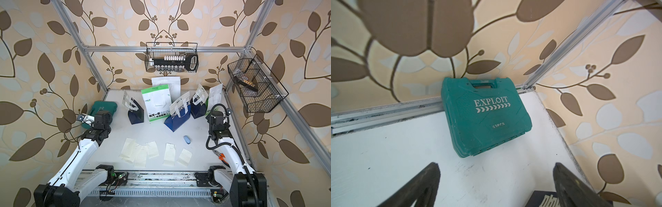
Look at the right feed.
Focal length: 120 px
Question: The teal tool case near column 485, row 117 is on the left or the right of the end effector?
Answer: left

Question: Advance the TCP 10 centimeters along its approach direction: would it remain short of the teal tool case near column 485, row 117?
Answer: Yes

